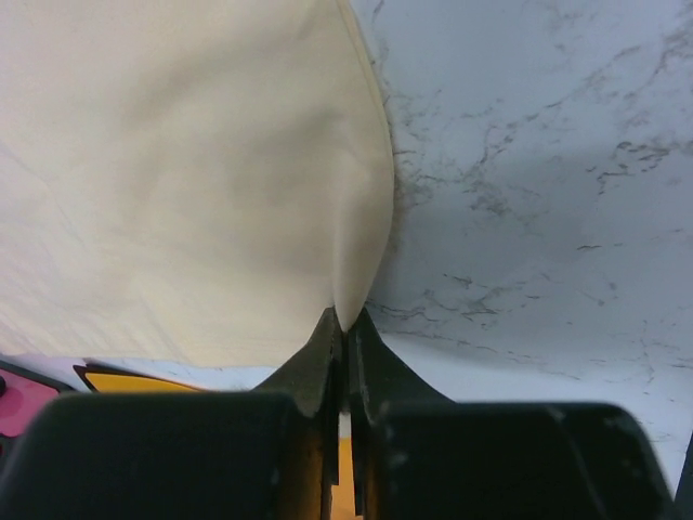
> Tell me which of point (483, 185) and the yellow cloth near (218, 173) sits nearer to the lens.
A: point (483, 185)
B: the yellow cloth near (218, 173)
A
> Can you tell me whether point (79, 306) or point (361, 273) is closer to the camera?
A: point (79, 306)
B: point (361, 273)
B
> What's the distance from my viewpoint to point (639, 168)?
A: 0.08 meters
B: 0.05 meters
A
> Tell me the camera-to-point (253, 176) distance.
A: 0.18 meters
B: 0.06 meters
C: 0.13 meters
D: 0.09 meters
C
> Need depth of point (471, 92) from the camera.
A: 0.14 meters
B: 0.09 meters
B
